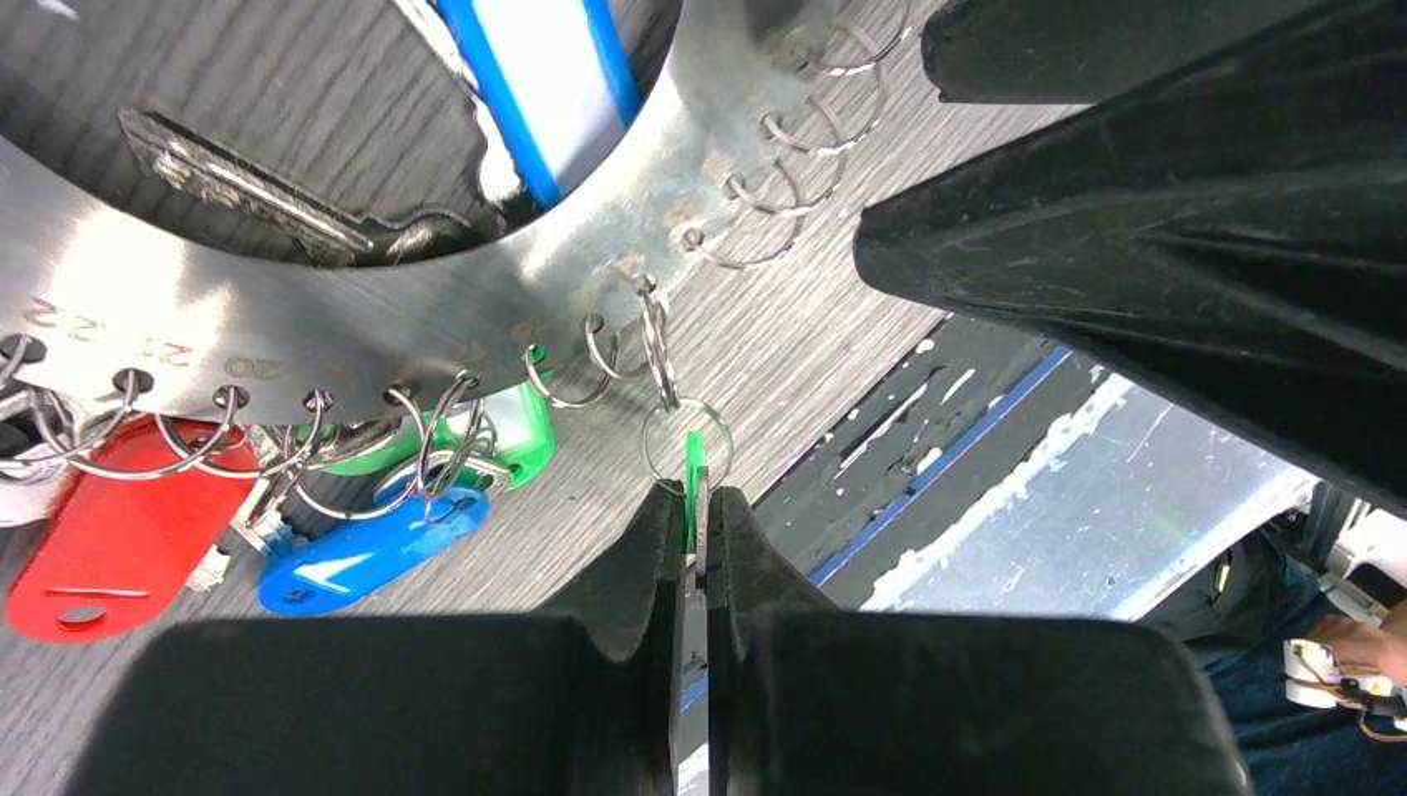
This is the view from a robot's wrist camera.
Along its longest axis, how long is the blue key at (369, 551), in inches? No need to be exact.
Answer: 2 inches.
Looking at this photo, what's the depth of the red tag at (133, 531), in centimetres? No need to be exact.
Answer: 11 centimetres.
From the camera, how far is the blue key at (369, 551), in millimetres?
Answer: 138 millimetres.
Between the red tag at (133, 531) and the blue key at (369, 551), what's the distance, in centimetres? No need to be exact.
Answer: 4 centimetres.
